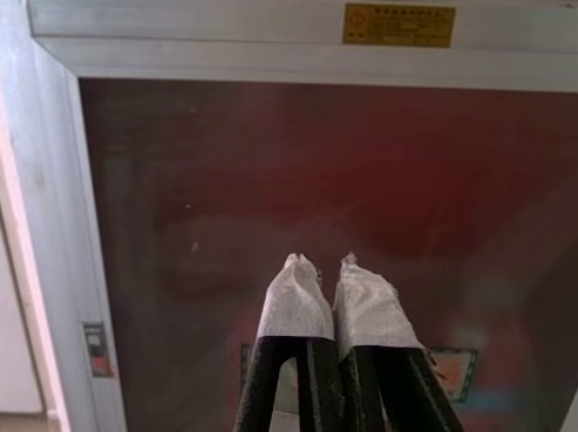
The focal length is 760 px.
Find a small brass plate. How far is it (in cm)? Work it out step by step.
Pixel: (398, 24)
Edges: (344, 23), (453, 27)
Size in pixels = √((453 − 344)² + (27 − 23)²) = 109 px
True size ≈ 9.0 cm
Depth = focal length × true size ÷ size in pixels = 760 × 9.0 ÷ 109 = 62.8 cm
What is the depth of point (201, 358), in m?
0.891
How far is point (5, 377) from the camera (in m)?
1.234
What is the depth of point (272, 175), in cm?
72.5
